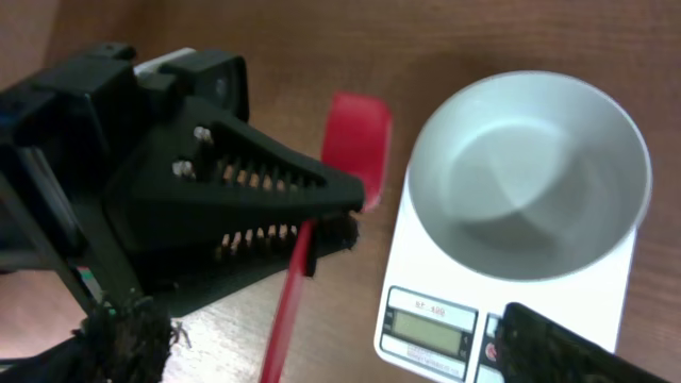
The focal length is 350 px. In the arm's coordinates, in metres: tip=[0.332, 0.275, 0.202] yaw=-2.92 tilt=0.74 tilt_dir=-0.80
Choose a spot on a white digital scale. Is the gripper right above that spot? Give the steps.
White digital scale: pixel (443, 301)
Going straight down, the gripper lands at: (445, 277)
Offset right in the picture ≈ -0.003 m
Offset up in the picture ≈ -0.018 m
Picture right, in the arm's axes = (cos(yaw), sin(yaw)) = (cos(-2.92), sin(-2.92)) = (-0.976, -0.220)
Picture up, in the arm's axes = (-sin(yaw), cos(yaw)) = (0.220, -0.976)
Move = offset right * picture right + offset up * picture up = -0.003 * (-0.976, -0.220) + (-0.018) * (0.220, -0.976) = (-0.001, 0.018) m
Target = tip + move = (0.332, 0.275) + (-0.001, 0.018) = (0.331, 0.293) m
Distance to move = sqrt((-0.001)^2 + 0.018^2) = 0.018 m
Lined up (within 0.02 m)? 0.018 < 0.02, so yes
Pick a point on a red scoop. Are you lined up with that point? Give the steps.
Red scoop: pixel (360, 120)
Going straight down, the gripper lands at: (445, 277)
Offset right in the picture ≈ -0.007 m
Offset up in the picture ≈ 0.071 m
Picture right, in the arm's axes = (cos(yaw), sin(yaw)) = (cos(-2.92), sin(-2.92)) = (-0.976, -0.220)
Picture up, in the arm's axes = (-sin(yaw), cos(yaw)) = (0.220, -0.976)
Move = offset right * picture right + offset up * picture up = -0.007 * (-0.976, -0.220) + 0.071 * (0.220, -0.976) = (0.022, -0.068) m
Target = tip + move = (0.332, 0.275) + (0.022, -0.068) = (0.354, 0.207) m
Distance to move = sqrt(0.022^2 + (-0.068)^2) = 0.071 m
Lined up (within 0.02 m)? 0.071 >= 0.02, so no
